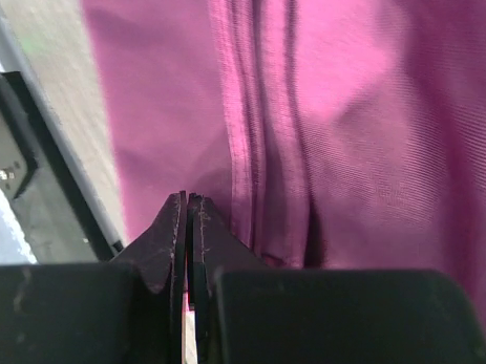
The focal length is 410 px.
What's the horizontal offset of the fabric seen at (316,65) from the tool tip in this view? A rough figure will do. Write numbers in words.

right by three centimetres

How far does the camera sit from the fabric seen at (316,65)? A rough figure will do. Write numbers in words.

eleven centimetres

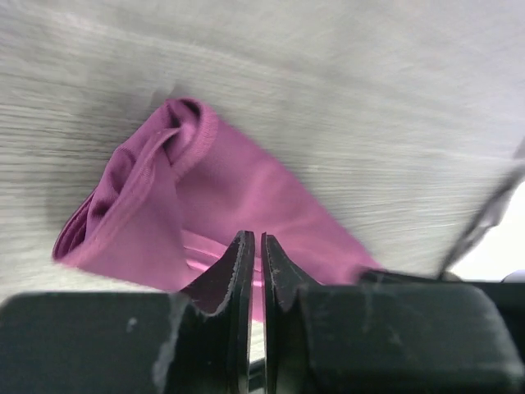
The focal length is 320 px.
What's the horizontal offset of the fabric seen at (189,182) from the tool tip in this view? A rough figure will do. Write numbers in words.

left by three centimetres

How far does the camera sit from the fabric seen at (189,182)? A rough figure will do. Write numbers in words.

fifteen centimetres

